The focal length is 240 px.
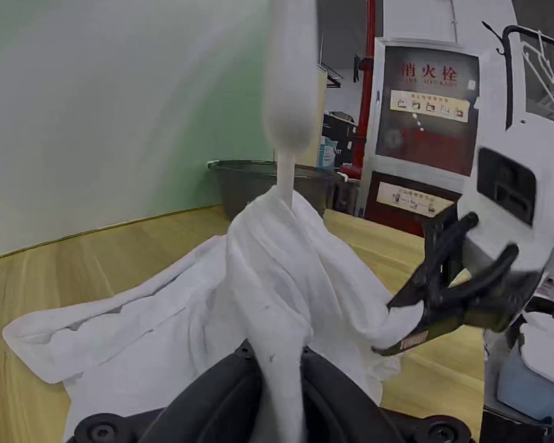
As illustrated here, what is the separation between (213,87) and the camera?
0.640 metres

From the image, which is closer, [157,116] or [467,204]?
[467,204]

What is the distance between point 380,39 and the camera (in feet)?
3.498

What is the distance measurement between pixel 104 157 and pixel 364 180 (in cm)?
130.1

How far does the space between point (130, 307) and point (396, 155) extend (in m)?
1.374

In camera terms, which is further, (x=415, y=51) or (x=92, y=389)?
(x=415, y=51)

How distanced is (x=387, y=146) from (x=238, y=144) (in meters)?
0.902

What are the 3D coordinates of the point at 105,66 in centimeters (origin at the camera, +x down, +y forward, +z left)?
(-38.2, 38.8, 40.8)

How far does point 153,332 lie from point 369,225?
2.240 feet

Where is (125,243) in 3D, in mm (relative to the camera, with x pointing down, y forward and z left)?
(44, 444, 331)

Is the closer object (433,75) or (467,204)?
(467,204)

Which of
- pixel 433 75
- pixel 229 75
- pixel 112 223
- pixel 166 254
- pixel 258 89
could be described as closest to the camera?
pixel 166 254

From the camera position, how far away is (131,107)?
1.566 ft

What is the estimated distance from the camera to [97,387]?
0.419ft

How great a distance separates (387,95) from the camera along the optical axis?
1.147 m

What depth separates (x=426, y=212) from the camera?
3.785 ft

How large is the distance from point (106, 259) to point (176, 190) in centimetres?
31.9

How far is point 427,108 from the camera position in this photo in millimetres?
1027

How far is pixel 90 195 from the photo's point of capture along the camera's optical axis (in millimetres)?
454

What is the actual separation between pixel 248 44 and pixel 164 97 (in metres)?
0.374

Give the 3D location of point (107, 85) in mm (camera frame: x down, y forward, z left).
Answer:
(-337, 411, 404)

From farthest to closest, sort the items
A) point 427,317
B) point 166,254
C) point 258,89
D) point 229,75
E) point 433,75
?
point 433,75, point 258,89, point 229,75, point 166,254, point 427,317

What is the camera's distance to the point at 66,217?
41.3 cm
